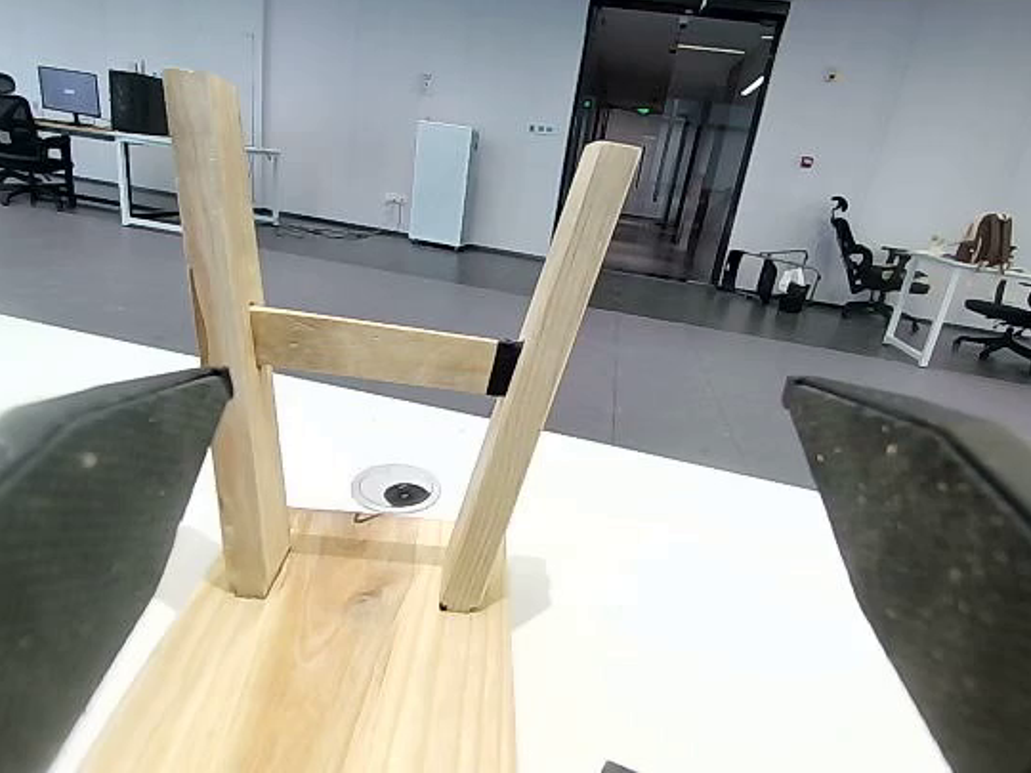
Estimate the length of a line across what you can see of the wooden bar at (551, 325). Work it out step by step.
Real size ≈ 21.9 cm
Endpoints: (451, 610), (615, 144)
Size in the image = sqrt((615 - 451)^2 + (610 - 144)^2) = 494 px
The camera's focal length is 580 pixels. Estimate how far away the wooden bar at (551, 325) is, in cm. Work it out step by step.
Distance from the camera = focal length * real size / size in the image = 580 * 21.9 / 494 = 25.7 cm
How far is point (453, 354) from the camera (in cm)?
25.6
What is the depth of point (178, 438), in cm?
8.2
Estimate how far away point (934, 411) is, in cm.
6.9
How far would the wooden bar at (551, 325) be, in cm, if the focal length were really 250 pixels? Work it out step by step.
Distance from the camera = focal length * real size / size in the image = 250 * 21.9 / 494 = 11.1 cm
